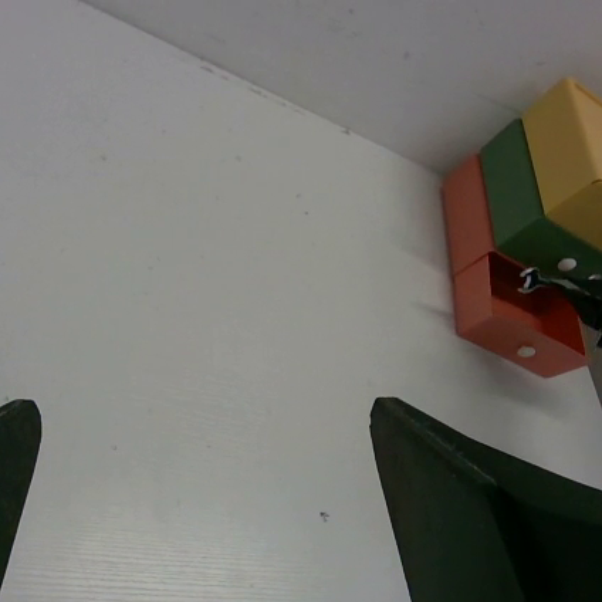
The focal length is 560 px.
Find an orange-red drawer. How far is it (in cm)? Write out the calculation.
Location: (526, 337)
Edge pixels: (454, 281), (585, 352)
Span in pixels = sqrt((585 - 454)**2 + (352 - 281)**2) = 149 px
Actual span ~ 18.8 cm
Depth = focal length * actual span / span in pixels = 560 * 18.8 / 149 = 70.7 cm
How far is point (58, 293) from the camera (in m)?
0.478
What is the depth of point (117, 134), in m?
0.589
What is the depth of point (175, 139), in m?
0.627
